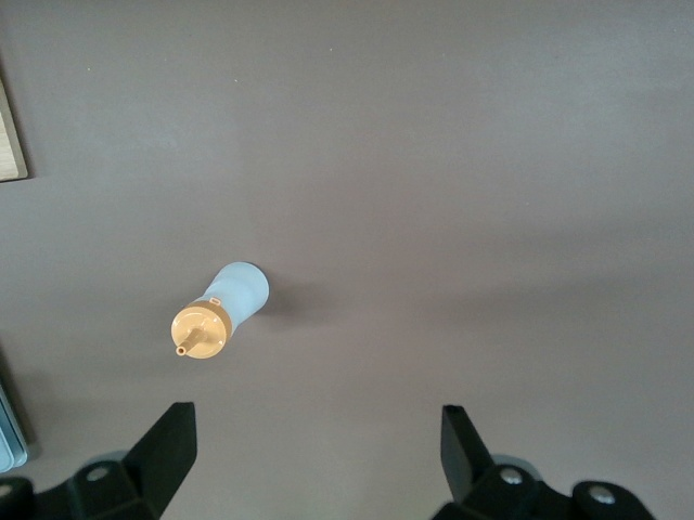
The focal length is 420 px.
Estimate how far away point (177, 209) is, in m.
0.53
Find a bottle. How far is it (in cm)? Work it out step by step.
Position in the image: (236, 293)
Edge pixels: (202, 295), (235, 328)
Span in the image = √((235 − 202)² + (328 − 295)²) = 47 px
Actual span ≈ 4.7 cm
Depth = focal length × actual span ÷ span in the image = 420 × 4.7 ÷ 47 = 42.0 cm
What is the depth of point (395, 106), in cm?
50.0
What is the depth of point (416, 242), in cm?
53.6
